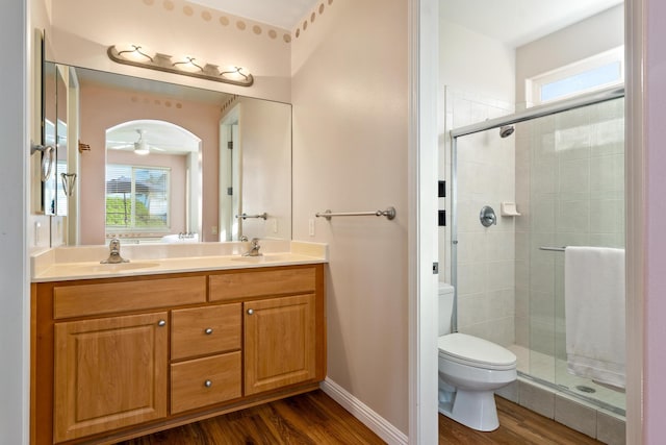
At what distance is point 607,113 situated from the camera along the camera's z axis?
2.30 m

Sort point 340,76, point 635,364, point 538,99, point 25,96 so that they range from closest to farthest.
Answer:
point 635,364
point 25,96
point 340,76
point 538,99

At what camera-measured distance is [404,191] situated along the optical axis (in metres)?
1.67

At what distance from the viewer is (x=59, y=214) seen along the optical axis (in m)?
1.91

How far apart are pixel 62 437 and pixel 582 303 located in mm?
2649

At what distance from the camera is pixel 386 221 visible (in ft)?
5.83

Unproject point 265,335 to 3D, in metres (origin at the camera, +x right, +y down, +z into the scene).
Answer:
(-0.39, 0.66, 2.06)

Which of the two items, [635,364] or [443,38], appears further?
[443,38]

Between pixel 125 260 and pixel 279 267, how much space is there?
910 millimetres

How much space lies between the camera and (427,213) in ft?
5.23

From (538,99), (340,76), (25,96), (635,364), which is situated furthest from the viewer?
(538,99)

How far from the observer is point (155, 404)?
5.77 ft

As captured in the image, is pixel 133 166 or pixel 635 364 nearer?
pixel 635 364

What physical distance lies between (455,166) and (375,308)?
1.22 meters

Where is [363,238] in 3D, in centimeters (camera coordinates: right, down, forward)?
(17, 9, 195)

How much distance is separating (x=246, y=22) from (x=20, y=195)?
6.25 ft

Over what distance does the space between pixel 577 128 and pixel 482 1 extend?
1.08 m

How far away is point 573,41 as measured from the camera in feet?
8.36

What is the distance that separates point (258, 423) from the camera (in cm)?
192

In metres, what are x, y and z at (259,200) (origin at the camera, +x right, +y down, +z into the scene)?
(-0.54, -0.16, 2.60)

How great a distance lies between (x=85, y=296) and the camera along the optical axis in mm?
1606

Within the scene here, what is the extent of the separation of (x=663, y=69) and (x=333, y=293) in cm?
198

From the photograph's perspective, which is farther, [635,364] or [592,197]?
[592,197]
